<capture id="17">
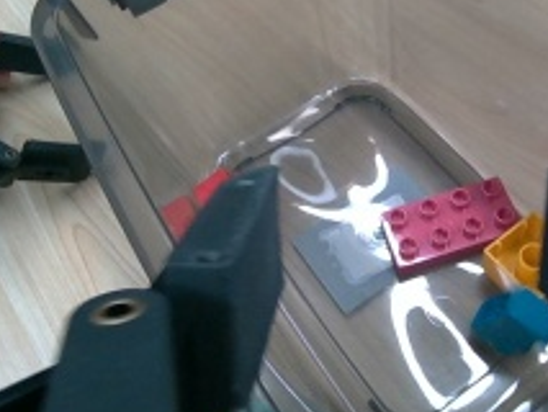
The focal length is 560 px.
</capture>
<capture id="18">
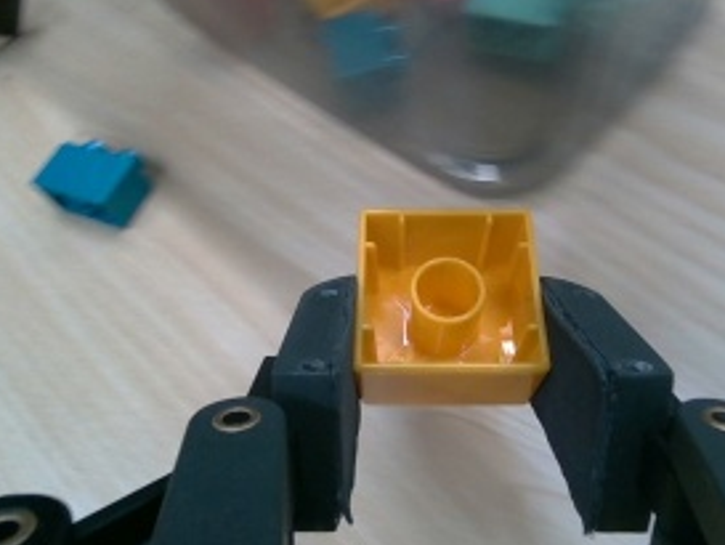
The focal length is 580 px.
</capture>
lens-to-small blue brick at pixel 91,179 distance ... 19.4 cm.
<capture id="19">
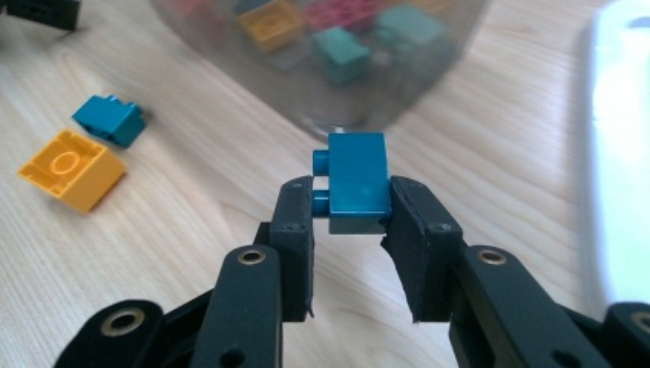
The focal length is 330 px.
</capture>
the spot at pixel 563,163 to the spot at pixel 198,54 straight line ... 23.2 cm.
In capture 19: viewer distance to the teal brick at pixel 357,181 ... 10.3 cm.
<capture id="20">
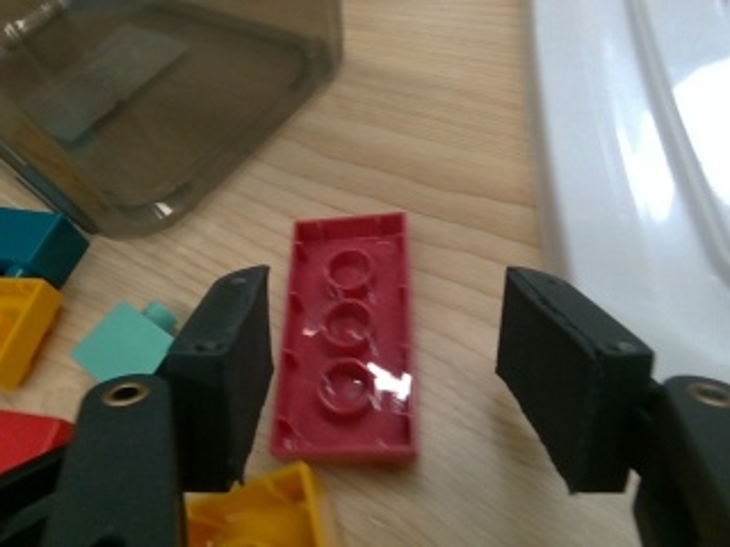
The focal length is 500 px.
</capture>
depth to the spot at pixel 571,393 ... 7.2 cm.
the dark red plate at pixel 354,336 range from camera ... 12.3 cm.
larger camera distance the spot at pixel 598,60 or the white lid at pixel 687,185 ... The spot at pixel 598,60.
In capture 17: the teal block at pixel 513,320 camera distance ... 21.8 cm.
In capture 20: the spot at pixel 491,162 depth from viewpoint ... 15.9 cm.
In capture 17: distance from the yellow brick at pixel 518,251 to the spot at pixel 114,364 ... 21.3 cm.
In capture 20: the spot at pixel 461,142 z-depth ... 16.6 cm.
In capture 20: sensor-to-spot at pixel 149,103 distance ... 20.3 cm.
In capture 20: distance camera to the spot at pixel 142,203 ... 14.7 cm.
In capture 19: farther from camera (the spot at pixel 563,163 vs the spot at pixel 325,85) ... The spot at pixel 325,85.
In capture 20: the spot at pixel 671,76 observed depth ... 15.8 cm.
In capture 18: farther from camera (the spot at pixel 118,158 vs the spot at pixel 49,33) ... The spot at pixel 49,33.
